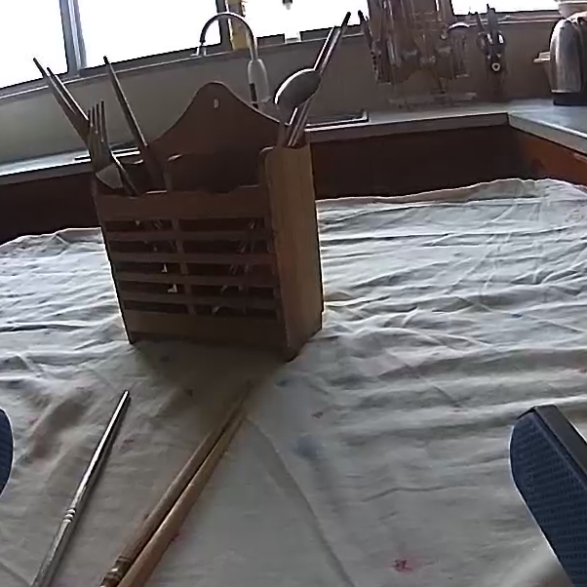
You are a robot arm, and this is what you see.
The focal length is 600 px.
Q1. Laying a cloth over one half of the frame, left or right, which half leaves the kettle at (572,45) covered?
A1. right

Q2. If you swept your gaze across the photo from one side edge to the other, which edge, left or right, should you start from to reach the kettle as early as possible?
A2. right

